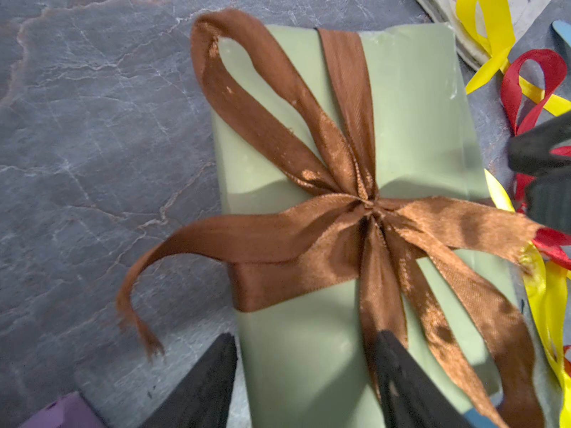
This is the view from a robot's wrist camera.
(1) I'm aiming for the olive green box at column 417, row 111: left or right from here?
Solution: right
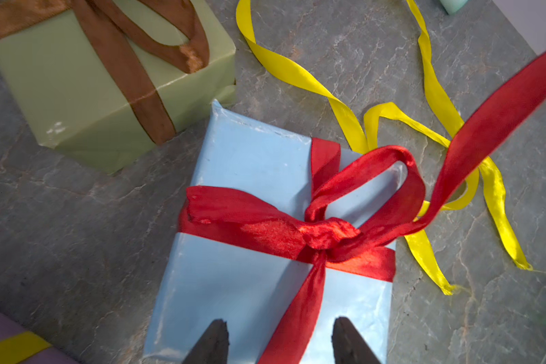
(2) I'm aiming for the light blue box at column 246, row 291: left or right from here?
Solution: left
